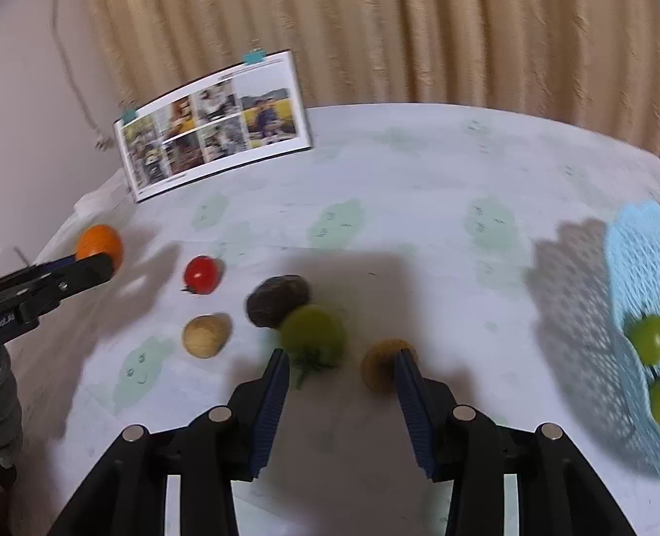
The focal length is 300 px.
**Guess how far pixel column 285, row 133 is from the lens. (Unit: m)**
0.361

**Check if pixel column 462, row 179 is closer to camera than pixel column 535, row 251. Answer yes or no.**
No.

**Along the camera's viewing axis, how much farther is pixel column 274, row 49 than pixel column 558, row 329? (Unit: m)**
0.517

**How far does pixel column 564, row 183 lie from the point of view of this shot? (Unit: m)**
0.227

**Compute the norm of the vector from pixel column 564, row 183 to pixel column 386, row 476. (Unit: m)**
0.302

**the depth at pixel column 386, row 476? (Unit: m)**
0.106

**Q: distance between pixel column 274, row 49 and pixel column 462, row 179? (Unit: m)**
0.702

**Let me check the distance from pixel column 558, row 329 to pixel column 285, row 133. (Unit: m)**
0.362

